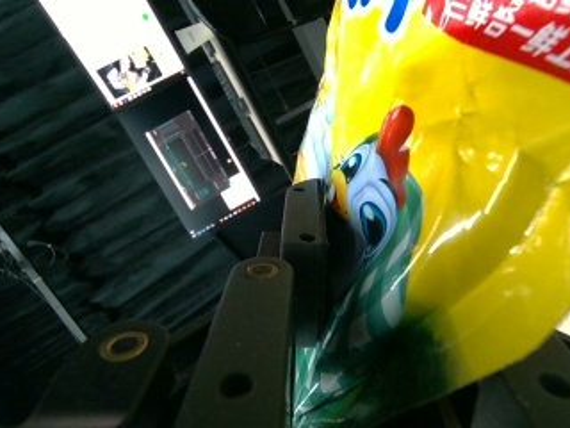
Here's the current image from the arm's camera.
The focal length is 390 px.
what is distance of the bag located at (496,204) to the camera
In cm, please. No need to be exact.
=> Its depth is about 5cm.
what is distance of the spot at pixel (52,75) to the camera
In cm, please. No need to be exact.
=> Its depth is about 214cm.
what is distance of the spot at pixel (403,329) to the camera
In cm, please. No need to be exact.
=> Its depth is about 7cm.
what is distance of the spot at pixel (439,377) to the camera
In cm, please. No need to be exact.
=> Its depth is about 6cm.
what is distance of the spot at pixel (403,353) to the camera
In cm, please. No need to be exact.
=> Its depth is about 7cm.
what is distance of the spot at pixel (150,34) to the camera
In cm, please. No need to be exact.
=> Its depth is about 167cm.
